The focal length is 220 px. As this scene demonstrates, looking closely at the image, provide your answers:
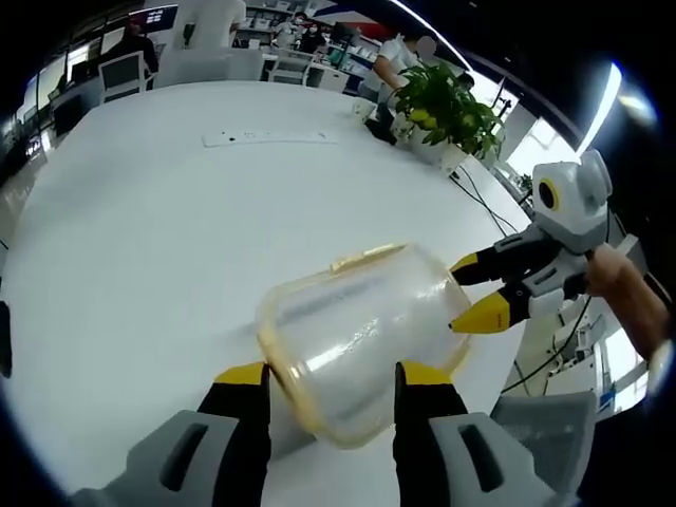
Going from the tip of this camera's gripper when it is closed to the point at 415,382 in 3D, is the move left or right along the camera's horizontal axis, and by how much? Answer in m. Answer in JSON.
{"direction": "right", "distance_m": 0.038}

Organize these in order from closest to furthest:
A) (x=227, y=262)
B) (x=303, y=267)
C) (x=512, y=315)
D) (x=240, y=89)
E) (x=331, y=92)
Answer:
(x=512, y=315) → (x=227, y=262) → (x=303, y=267) → (x=240, y=89) → (x=331, y=92)

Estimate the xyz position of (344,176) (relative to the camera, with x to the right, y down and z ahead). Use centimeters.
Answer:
(1.8, -14.5, 36.8)

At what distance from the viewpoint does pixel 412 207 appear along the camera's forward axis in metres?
0.396

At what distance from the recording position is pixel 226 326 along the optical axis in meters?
0.166

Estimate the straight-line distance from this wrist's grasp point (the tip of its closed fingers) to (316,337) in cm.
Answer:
1.0

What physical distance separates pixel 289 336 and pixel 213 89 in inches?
31.61

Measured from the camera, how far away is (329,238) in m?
0.269

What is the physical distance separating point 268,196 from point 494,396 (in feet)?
1.398

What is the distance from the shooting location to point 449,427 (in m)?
0.047

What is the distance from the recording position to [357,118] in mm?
623

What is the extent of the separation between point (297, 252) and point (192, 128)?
0.355 metres

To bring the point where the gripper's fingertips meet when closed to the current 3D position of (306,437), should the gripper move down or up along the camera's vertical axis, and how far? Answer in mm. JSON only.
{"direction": "down", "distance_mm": 90}

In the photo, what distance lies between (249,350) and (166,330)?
7.6 cm

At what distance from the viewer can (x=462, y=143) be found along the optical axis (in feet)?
1.785

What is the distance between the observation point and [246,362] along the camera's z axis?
156 millimetres

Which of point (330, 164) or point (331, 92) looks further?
point (331, 92)

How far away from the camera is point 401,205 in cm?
38.4

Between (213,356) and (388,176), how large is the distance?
0.435 metres

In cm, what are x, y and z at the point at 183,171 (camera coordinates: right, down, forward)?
(-21.4, -12.7, 24.5)

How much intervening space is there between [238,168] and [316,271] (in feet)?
0.649

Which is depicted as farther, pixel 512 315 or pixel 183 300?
pixel 183 300

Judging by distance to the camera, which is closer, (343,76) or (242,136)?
(242,136)

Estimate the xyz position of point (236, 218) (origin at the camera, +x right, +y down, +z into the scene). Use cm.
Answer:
(-11.2, -4.9, 23.4)

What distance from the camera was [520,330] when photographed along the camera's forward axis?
1.068 feet

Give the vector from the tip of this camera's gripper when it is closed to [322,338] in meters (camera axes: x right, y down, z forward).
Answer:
(-0.004, -0.004, 0.005)

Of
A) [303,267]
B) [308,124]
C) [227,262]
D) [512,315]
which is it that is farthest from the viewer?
[308,124]
